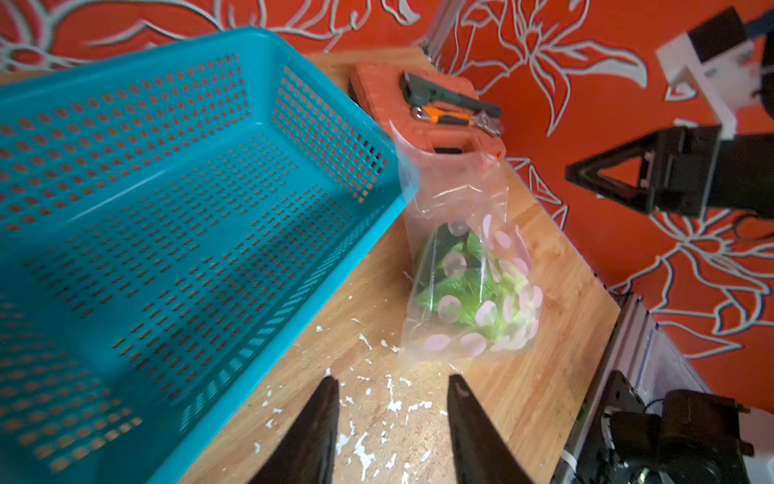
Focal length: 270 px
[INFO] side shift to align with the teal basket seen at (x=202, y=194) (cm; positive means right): -21.7
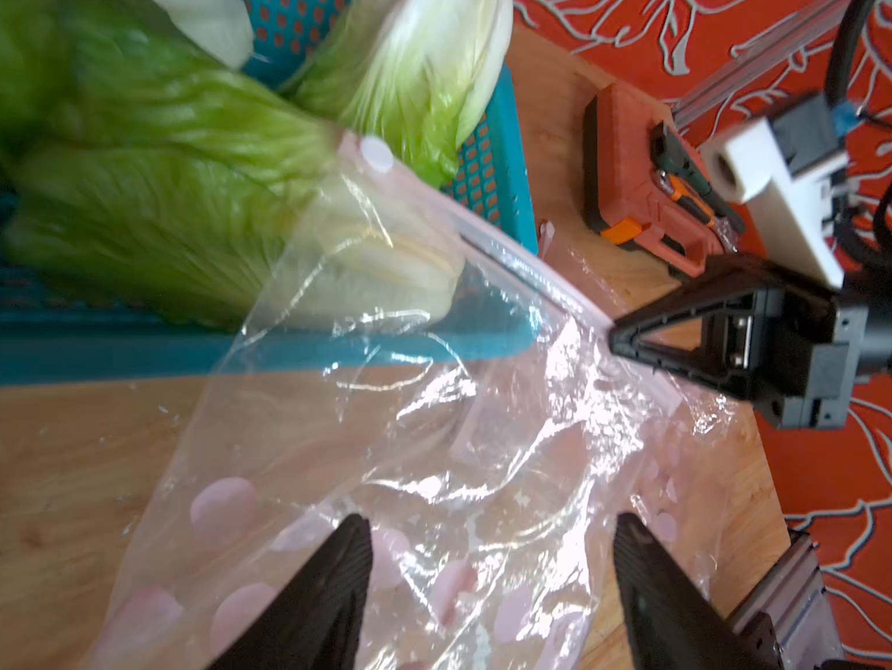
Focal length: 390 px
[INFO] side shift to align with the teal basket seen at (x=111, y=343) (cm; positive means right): -12.5
